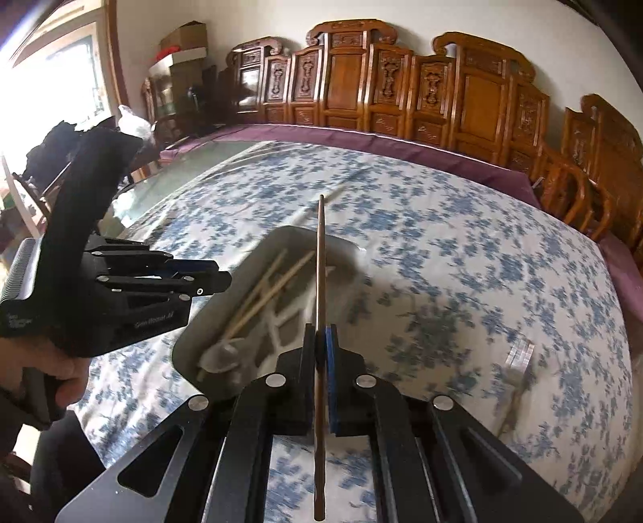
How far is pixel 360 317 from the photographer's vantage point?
0.267 metres

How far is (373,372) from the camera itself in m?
0.222

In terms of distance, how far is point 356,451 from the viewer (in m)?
0.170

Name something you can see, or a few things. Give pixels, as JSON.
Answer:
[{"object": "brown chopstick", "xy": [320, 258]}]

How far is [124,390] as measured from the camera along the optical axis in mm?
200

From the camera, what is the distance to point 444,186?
0.465 m

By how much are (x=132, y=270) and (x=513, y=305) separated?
0.418m

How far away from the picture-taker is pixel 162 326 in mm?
105

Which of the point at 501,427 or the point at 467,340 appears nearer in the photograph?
the point at 501,427

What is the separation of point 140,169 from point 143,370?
1720mm

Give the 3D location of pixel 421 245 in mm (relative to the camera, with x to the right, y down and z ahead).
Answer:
(149, -38, 340)

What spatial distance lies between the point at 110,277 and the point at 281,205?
13.73 inches

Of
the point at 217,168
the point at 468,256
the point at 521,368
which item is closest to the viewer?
the point at 521,368

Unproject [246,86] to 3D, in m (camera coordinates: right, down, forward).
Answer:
(-0.502, -1.270, 1.293)

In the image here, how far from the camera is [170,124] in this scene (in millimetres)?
1232

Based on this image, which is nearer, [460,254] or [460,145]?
[460,254]

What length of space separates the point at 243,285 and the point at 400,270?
0.195 metres

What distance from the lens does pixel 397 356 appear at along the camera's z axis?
0.232m
